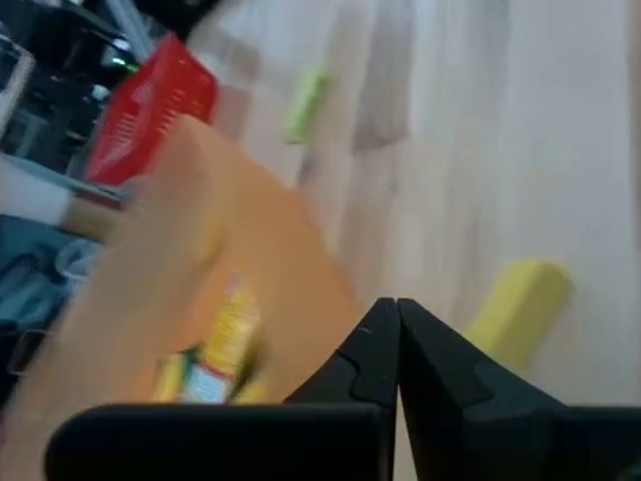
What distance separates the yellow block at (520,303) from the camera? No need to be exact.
0.13 meters
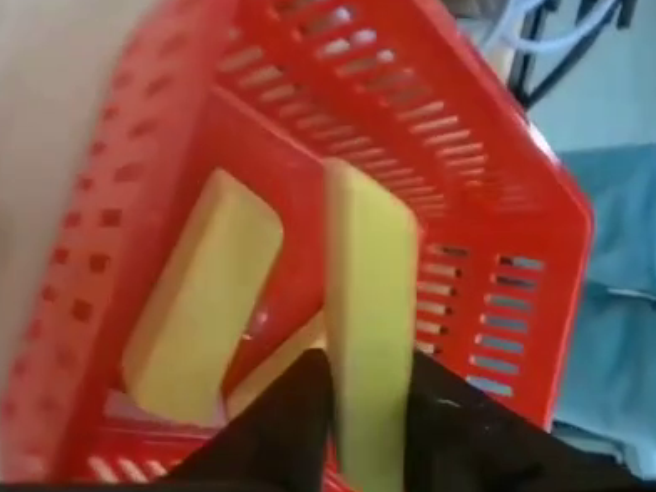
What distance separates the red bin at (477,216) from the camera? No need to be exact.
0.20 meters
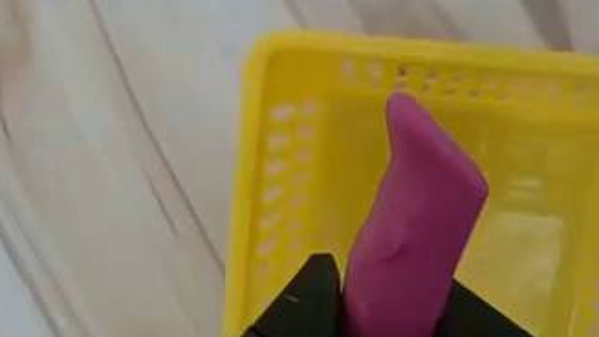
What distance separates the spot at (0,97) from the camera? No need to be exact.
0.21 meters
